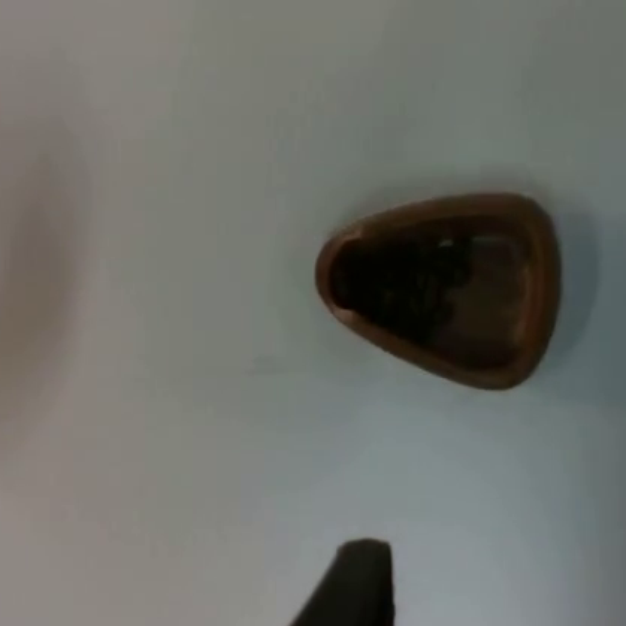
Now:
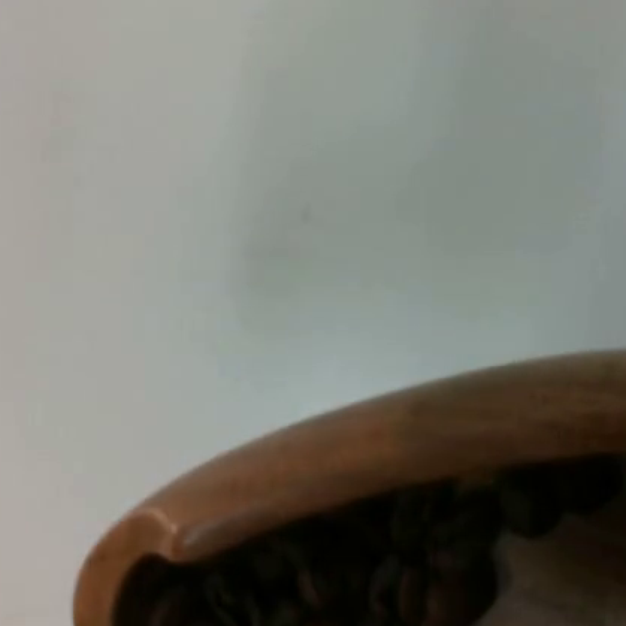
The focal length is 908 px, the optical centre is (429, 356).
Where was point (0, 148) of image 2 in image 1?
[212, 40]
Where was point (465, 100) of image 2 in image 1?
[550, 18]
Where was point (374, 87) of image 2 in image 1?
[483, 6]
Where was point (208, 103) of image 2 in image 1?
[362, 14]
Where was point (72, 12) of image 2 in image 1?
out of view
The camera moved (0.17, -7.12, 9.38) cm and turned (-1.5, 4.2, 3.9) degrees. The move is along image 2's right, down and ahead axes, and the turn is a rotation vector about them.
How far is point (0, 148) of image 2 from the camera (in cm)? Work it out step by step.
Same point in image 1: (212, 40)
Lens distortion: small
Corrected for the turn = (212, 40) rotated by (1.5, -4.2, -3.9) degrees = (115, 24)
Disparity in y = 24 - 148 = -124 px
Pixels from centre = 24 - 356 = -332 px
Depth = (focal length * move down - pixels from centre * move ahead) / disparity = (908 * (-7.12) - (-332) * 9.38) / (-124) = (-6464.96 - (-3114.16)) / (-124) = -3350.8 / (-124) = 27.0 cm
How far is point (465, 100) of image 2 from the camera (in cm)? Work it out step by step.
Same point in image 1: (550, 18)
Lens distortion: small
Corrected for the turn = (550, 18) rotated by (1.5, -4.2, -3.9) degrees = (460, -12)
Disparity in y = -12 - 100 = -112 px
Pixels from centre = -12 - 356 = -368 px
Depth = (focal length * move down - pixels from centre * move ahead) / disparity = (908 * (-7.12) - (-368) * 9.38) / (-112) = (-6464.96 - (-3451.84)) / (-112) = -3013.12 / (-112) = 26.9 cm
